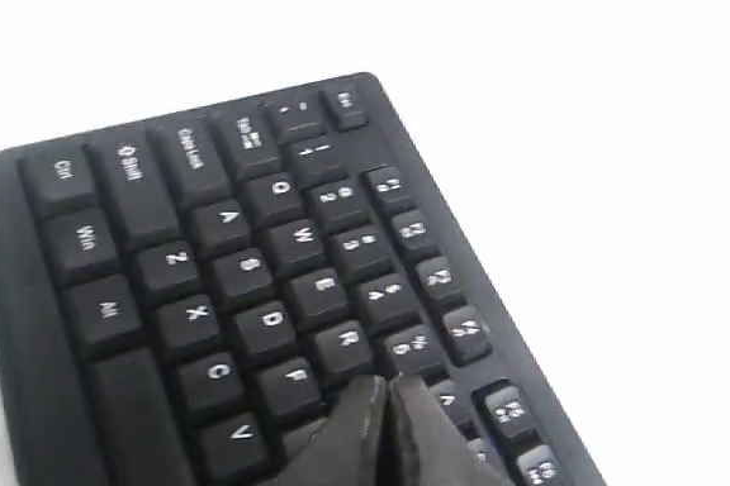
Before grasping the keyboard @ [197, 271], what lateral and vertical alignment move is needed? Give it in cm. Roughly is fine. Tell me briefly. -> Roughly 5 cm to the left and 1 cm up.
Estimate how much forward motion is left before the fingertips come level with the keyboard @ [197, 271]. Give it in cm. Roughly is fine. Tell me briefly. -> Approx. 7 cm.
